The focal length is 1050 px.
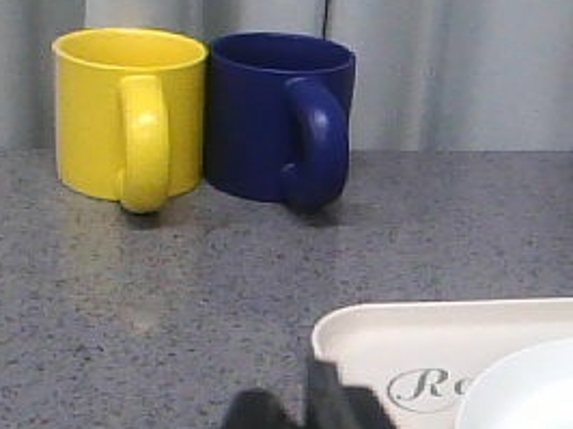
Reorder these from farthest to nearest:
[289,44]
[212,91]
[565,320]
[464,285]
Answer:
[289,44] → [212,91] → [464,285] → [565,320]

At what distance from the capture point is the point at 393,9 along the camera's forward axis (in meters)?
0.68

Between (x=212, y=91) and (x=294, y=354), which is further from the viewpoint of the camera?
(x=212, y=91)

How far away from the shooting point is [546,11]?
69.6cm

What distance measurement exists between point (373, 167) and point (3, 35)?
24.8 cm

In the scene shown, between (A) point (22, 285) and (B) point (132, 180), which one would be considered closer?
(A) point (22, 285)

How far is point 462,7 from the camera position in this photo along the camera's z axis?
70.0 centimetres

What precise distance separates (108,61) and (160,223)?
0.12 meters

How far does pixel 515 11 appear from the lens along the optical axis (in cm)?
69.7

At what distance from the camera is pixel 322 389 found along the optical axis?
12.2cm

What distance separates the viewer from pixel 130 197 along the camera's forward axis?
57.5 cm

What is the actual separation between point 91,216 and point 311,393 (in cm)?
48.1

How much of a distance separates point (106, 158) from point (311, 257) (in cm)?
13.4

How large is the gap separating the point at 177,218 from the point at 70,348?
0.489ft

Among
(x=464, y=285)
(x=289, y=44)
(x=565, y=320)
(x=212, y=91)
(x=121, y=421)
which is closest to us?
(x=121, y=421)

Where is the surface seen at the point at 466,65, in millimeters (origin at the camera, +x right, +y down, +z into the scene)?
(122, -101, 715)

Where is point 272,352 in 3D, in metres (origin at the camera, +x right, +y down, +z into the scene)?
(-0.006, 0.061, 0.469)

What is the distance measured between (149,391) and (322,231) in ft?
0.60

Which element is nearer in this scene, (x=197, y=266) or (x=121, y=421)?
(x=121, y=421)

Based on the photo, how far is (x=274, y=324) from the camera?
49.3 cm

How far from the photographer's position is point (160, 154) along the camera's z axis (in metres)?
0.56

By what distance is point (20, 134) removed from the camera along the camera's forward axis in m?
0.69

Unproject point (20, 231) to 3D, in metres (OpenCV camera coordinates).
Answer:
(-0.143, 0.009, 0.570)
